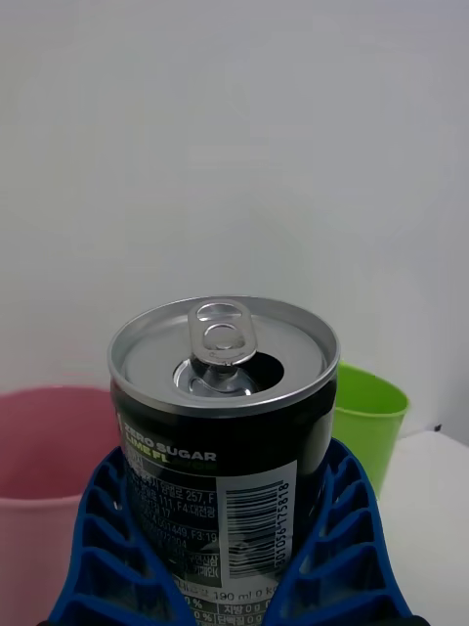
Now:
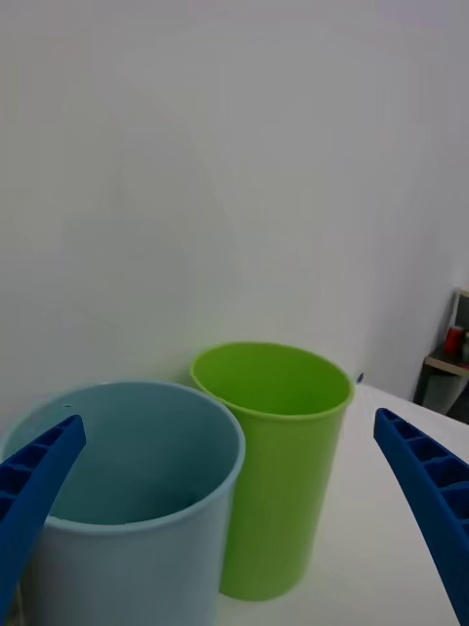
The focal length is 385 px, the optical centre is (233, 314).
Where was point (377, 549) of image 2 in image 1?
[427, 566]
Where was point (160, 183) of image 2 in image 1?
[276, 235]
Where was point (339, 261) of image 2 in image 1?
[420, 309]
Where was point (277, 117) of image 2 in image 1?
[369, 190]
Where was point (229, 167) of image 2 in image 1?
[327, 226]
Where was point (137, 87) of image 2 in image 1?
[269, 172]
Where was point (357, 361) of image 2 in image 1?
[435, 409]
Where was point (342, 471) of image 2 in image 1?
[404, 499]
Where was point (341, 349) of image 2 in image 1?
[418, 393]
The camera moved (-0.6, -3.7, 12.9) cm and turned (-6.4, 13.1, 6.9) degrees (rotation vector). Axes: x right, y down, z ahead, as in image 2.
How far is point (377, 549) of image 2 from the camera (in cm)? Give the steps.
Same point in image 1: (427, 566)
Lens distortion: small
Corrected for the turn = (427, 566) rotated by (6.4, -13.1, -6.9) degrees = (341, 474)
Disparity in y = 474 − 549 = -75 px
Pixels from centre = 474 − 314 = 160 px
Depth = (focal length × move down − pixels from centre × move ahead) / disparity = (385 × (-3.7) − 160 × 12.9) / (-75) = (-1424.5 − 2064) / (-75) = -3488.5 / (-75) = 46.5 cm
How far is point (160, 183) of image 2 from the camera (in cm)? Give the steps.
Same point in image 1: (276, 235)
Lens distortion: small
Corrected for the turn = (276, 235) rotated by (6.4, -13.1, -6.9) degrees = (175, 189)
Disparity in x = 175 − 160 = 15 px
Pixels from centre = 175 − 233 = -58 px
Depth = (focal length × move right − pixels from centre × move ahead) / disparity = (385 × (-0.6) − (-58) × 12.9) / 15 = (-231 − (-748.2)) / 15 = 517.2 / 15 = 34.5 cm
